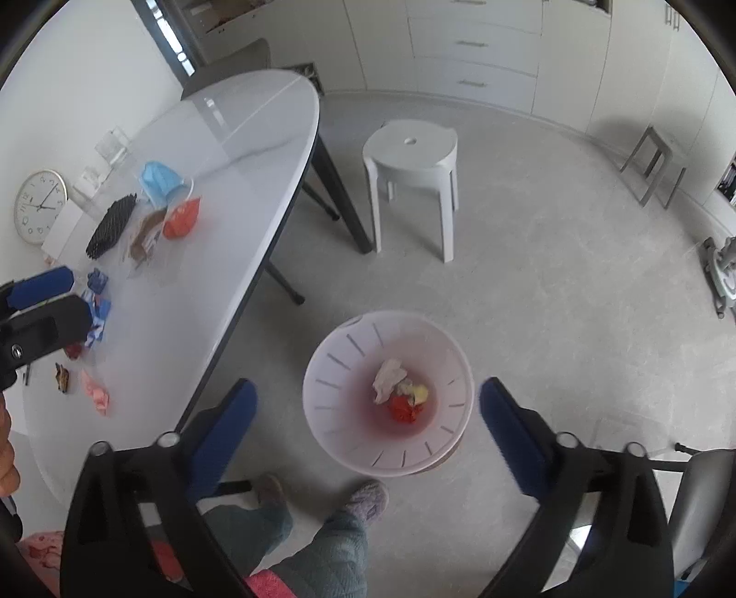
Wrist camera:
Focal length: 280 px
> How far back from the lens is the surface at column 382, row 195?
~123.1cm.
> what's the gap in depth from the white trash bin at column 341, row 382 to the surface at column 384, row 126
~27.8cm.
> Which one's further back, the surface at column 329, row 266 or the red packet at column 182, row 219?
The surface at column 329, row 266.
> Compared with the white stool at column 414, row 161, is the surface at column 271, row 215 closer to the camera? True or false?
True.
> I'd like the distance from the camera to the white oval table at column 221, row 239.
~26.7cm.
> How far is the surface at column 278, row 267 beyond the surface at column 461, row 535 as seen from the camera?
~52.9cm.
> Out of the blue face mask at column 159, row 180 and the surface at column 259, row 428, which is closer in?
The blue face mask at column 159, row 180.
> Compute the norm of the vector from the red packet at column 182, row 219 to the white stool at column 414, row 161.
~62.5cm.
